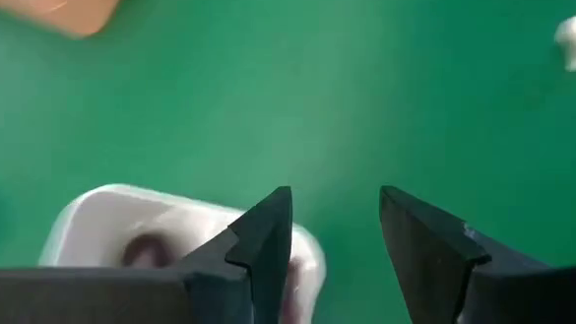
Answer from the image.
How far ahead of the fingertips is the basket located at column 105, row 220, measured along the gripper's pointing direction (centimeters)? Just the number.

6.4

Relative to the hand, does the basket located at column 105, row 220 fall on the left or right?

left

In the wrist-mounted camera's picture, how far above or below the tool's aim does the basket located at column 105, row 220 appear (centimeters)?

down: 4.7

